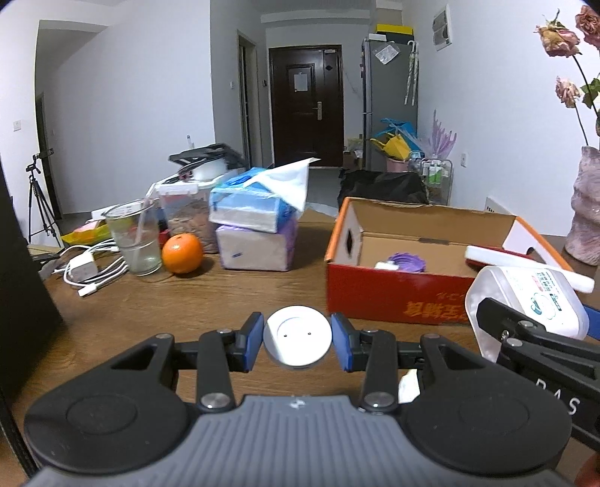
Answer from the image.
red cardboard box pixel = (394, 295)
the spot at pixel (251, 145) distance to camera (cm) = 363.5
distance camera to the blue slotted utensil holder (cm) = no blue slotted utensil holder visible
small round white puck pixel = (297, 337)
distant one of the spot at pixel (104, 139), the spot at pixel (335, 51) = spot at pixel (335, 51)
